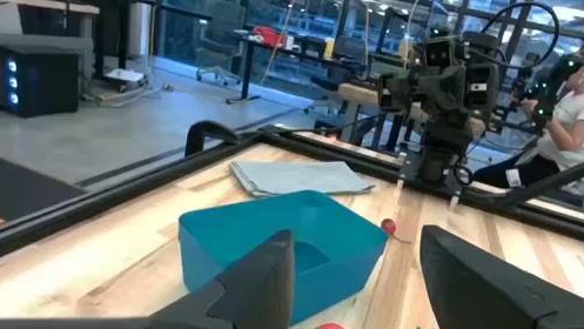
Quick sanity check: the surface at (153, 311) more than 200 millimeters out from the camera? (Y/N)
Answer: Y
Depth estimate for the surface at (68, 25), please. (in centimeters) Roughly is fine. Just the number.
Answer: 357
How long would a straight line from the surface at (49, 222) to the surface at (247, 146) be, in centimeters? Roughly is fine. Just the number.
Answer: 42
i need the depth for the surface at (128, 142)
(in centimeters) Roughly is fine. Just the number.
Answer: 299
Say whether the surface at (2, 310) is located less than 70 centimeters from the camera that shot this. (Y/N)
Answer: Y
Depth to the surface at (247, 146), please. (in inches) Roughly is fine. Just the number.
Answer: 31
